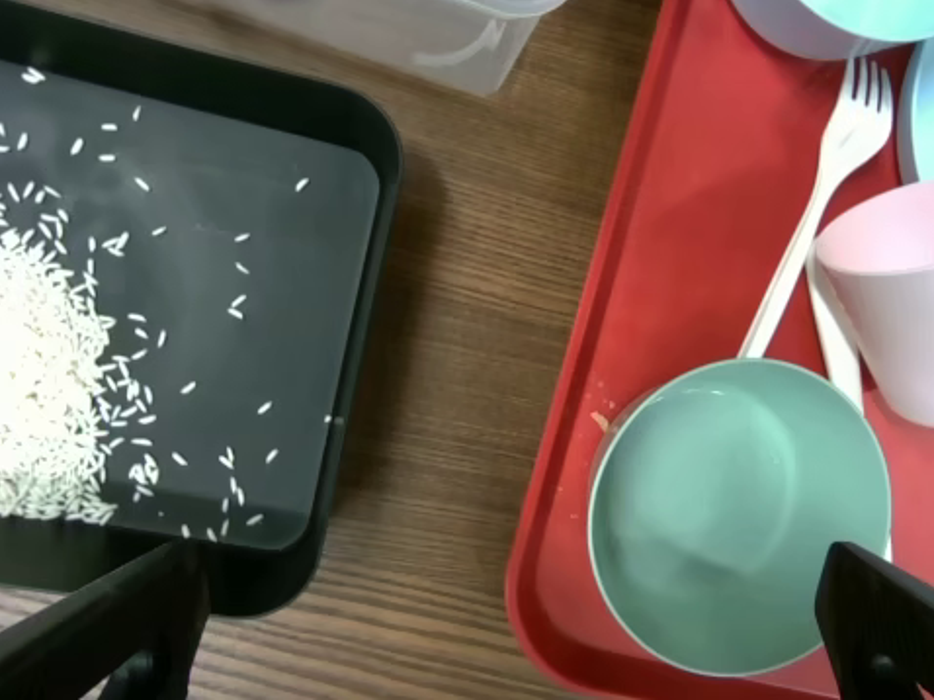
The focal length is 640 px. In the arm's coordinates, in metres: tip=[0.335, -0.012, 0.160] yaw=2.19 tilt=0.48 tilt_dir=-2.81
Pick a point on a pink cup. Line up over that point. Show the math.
Pink cup: pixel (891, 243)
Spot straight below the gripper: (454, 430)
Gap right in the image ~ 0.178 m
Gap up in the image ~ 0.079 m
Image right, in the arm's axes = (cos(yaw), sin(yaw)) = (cos(2.19), sin(2.19)) = (-0.580, 0.814)
Image up, in the arm's axes = (-sin(yaw), cos(yaw)) = (-0.814, -0.580)
Move = gap right * image right + gap up * image up = 0.178 * (-0.580, 0.814) + 0.079 * (-0.814, -0.580) = (-0.168, 0.099) m
Target = tip + move = (0.335, -0.012) + (-0.168, 0.099) = (0.167, 0.087) m
Length of the move = sqrt((-0.168)**2 + 0.099**2) = 0.195 m
Lined up before moving (within 0.02 m)? 0.195 >= 0.02, so no
